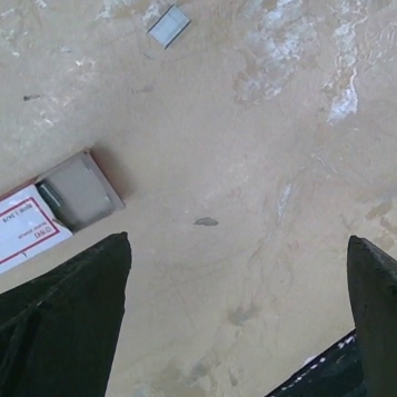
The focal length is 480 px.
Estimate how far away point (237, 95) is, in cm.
27.5
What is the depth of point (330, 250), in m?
0.32
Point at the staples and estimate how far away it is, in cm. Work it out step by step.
Location: (169, 26)
Opposite edges: (156, 41), (183, 11)
Apparent size = √((183 − 156)² + (41 − 11)²) = 40 px
Physical size ≈ 2.1 cm
Depth = focal length × physical size / apparent size = 480 × 2.1 / 40 = 25.2 cm
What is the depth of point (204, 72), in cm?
26.8
